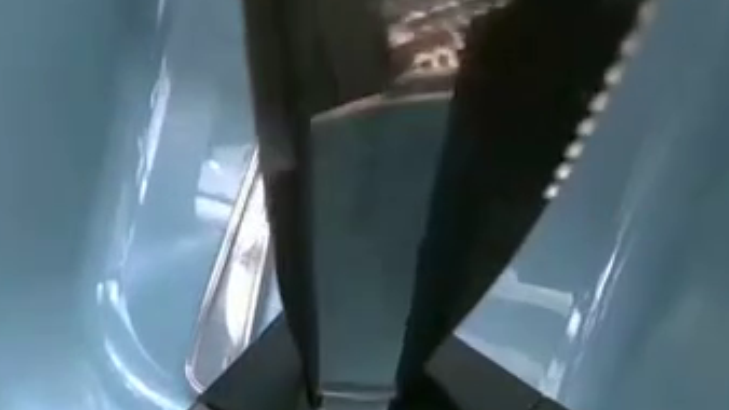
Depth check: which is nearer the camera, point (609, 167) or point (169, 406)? point (609, 167)
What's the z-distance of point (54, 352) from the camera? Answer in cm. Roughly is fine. That's 20 cm.
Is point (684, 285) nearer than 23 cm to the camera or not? Yes.
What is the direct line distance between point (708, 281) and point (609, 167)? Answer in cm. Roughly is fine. My estimate is 4 cm.
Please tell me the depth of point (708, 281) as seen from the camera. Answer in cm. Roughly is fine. It's about 18 cm away.
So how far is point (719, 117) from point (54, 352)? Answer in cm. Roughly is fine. 19 cm or so.
